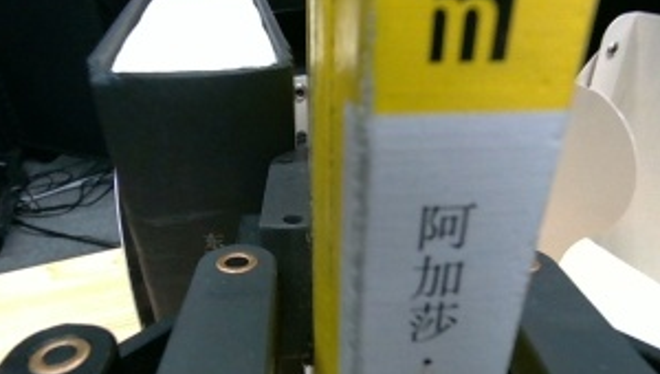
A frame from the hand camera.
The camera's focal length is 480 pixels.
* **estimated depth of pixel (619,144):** 0.23 m
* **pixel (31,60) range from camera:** 1.53 m
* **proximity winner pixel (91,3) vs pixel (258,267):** Pixel (258,267)
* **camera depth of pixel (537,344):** 0.06 m
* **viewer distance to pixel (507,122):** 0.04 m
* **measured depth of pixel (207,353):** 0.06 m
